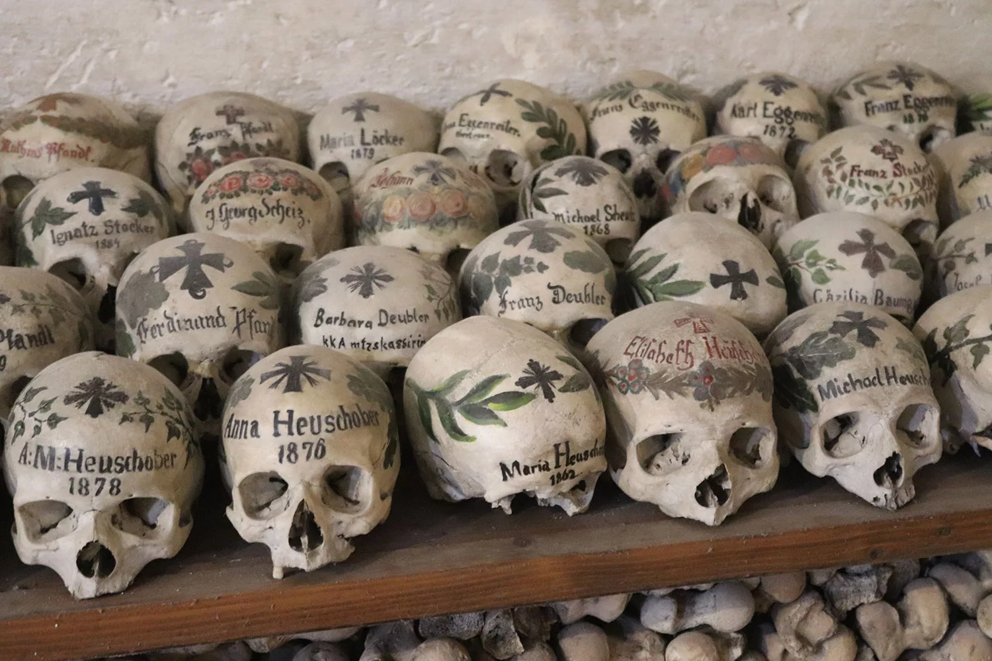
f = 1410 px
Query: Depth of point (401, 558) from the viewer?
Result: approximately 1098 mm
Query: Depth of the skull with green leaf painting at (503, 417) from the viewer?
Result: approximately 1076 mm
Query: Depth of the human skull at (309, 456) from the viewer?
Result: approximately 1046 mm
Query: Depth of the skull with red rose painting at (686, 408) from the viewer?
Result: approximately 1105 mm
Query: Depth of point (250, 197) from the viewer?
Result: approximately 1272 mm
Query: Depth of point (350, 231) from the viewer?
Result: approximately 1375 mm
